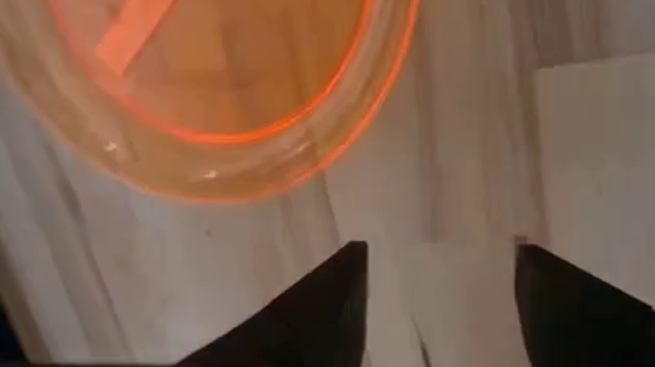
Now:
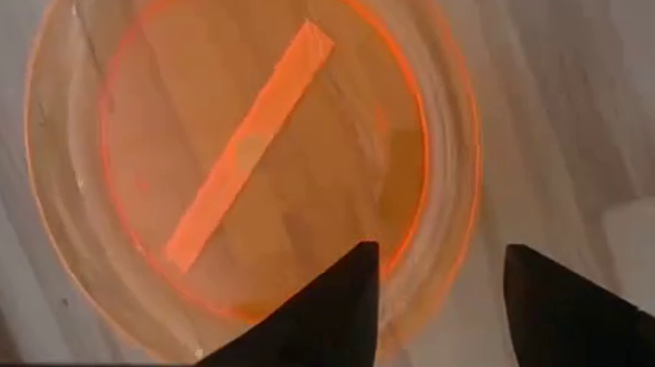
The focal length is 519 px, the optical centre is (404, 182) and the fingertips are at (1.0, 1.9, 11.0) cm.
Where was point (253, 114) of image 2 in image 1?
out of view
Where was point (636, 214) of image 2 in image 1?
[570, 75]
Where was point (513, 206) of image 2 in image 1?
[450, 42]
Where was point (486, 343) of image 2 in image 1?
[405, 179]
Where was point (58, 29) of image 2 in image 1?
out of view
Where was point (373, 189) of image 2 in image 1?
[313, 11]
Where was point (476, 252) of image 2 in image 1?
[404, 83]
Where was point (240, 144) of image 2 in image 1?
out of view
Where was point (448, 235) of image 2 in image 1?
[379, 59]
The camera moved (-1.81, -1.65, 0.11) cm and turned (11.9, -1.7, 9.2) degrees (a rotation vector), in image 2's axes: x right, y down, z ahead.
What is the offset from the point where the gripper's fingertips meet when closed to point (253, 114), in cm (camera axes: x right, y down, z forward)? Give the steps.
Match in image 1: out of view, so can't triangulate
Estimated depth ≈ 17.0 cm
Right of the camera = (x - centre x) * depth / focal length = (253 - 404) * 17.0 / 519 = -4.9 cm
Down from the camera = (y - centre y) * depth / focal length = (114 - 182) * 17.0 / 519 = -2.2 cm
Offset = (right, down, depth) - fingertips = (-4.9, -2.2, 17.0) - (1.0, 1.9, 11.0) = (-5.9, -4.1, 6.0) cm
Would the fingertips close on that exact spot? no
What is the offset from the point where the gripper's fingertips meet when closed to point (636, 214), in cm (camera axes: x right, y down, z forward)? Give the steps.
Match in image 1: (570, 75)
Lens distortion: small
Without the rotation = (570, 75) rotated by (-11.9, 1.7, -9.2) degrees = (572, 158)
Parallax in x = 572 - 636 = -64 px
Pixels from centre = 572 - 404 = 168 px
Depth = (focal length * move right - pixels from centre * move ahead) / parallax = (519 * (-1.81) - 168 * 0.11) / (-64) = (-939.39 - 18.48) / (-64) = -957.87 / (-64) = 15.0 cm
Right of the camera = (x - centre x) * depth / focal length = (636 - 404) * 15.0 / 519 = 6.7 cm
Down from the camera = (y - centre y) * depth / focal length = (214 - 182) * 15.0 / 519 = 0.9 cm
Offset = (right, down, depth) - fingertips = (6.7, 0.9, 15.0) - (1.0, 1.9, 11.0) = (5.7, -1.0, 4.0) cm
Would the fingertips close on that exact spot? no
